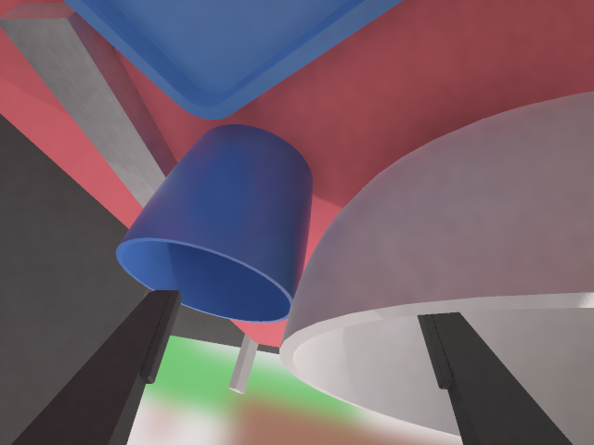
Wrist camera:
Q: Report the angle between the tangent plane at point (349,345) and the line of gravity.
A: About 8 degrees
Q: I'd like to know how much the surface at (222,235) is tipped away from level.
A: About 89 degrees
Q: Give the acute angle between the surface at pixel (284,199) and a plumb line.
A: About 5 degrees
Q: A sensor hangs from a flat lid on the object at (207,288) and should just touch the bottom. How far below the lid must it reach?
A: About 6 centimeters
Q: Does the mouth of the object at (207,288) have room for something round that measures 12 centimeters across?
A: No
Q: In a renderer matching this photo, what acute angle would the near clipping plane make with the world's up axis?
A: About 33 degrees
